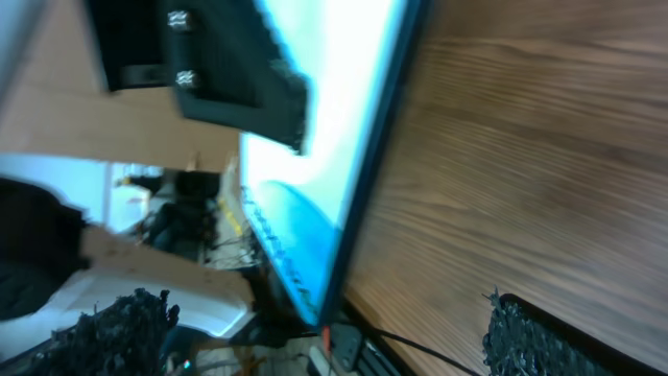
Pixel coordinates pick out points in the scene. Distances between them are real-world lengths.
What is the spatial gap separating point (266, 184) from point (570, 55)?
283 millimetres

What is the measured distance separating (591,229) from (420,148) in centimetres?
18.7

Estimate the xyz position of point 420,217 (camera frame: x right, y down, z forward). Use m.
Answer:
(0.103, 0.036, 0.394)

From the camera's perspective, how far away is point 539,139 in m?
0.290

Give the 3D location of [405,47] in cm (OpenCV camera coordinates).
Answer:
(1.3, -2.5, 6.0)

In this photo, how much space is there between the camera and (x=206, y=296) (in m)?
0.359

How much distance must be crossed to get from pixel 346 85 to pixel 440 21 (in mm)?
371

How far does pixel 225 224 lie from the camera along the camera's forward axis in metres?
3.771

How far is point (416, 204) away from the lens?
39.9cm

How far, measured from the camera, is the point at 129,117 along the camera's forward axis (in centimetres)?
78.6

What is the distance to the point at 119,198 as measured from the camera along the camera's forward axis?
11.541 feet

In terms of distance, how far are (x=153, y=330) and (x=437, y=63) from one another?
38.3cm

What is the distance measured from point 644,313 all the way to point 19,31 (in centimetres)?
41.3

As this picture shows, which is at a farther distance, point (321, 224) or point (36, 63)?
point (36, 63)

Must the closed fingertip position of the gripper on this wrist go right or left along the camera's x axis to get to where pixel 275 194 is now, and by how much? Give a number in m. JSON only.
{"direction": "left", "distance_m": 0.020}

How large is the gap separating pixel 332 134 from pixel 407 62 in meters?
0.026

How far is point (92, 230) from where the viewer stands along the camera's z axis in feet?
0.990

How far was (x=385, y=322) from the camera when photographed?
0.430 m

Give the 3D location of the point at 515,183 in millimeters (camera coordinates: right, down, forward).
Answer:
(166, -3, 305)

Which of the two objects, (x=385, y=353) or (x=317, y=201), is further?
(x=385, y=353)

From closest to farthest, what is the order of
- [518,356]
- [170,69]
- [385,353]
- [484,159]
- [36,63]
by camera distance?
[518,356] < [170,69] < [484,159] < [385,353] < [36,63]

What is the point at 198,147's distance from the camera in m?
0.891

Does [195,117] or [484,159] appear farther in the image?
[484,159]

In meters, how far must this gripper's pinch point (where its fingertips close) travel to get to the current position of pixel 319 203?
0.030

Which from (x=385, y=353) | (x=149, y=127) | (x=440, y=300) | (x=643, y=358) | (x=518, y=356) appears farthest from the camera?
(x=149, y=127)

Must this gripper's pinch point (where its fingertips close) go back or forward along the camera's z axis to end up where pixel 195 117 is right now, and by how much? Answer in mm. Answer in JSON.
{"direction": "forward", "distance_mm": 39}

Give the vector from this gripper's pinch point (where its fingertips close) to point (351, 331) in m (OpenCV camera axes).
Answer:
(0.027, 0.162, 0.365)
